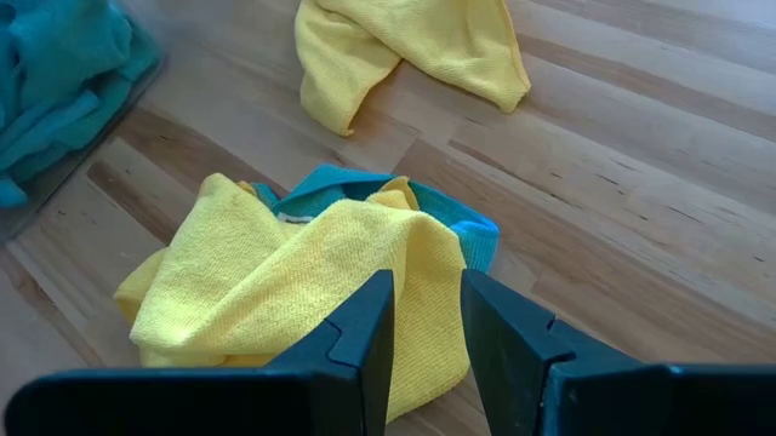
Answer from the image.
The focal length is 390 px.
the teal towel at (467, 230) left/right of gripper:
right
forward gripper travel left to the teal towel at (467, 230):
11.4 centimeters
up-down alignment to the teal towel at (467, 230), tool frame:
down: 3.0 centimeters
